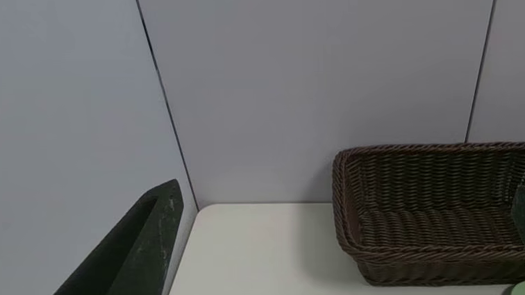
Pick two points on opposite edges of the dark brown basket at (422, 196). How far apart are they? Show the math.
Actual size: about 19.1 cm
Opposite edges: (466, 143), (469, 283)
Apparent size = sqrt((469 - 466)^2 + (283 - 143)^2) = 140 px
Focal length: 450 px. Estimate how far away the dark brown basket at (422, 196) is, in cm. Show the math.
Depth = focal length * actual size / apparent size = 450 * 19.1 / 140 = 61.4 cm
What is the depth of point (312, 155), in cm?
64.5
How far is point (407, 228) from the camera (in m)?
0.634
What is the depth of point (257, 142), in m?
0.635
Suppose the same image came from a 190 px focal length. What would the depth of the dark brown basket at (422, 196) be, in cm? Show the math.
Depth = focal length * actual size / apparent size = 190 * 19.1 / 140 = 25.9 cm
